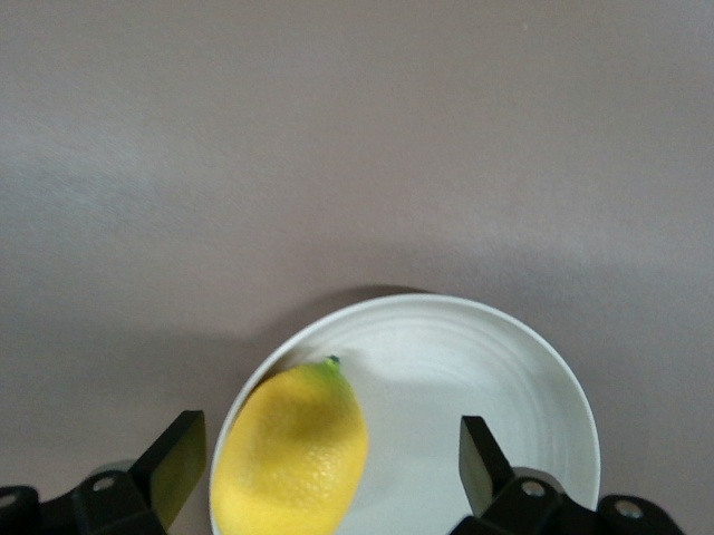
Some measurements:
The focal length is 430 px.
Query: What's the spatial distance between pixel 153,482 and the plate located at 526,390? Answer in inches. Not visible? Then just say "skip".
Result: The distance is about 7.5 inches.
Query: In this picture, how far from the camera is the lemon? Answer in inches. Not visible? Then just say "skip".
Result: Depth: 6.8 inches.
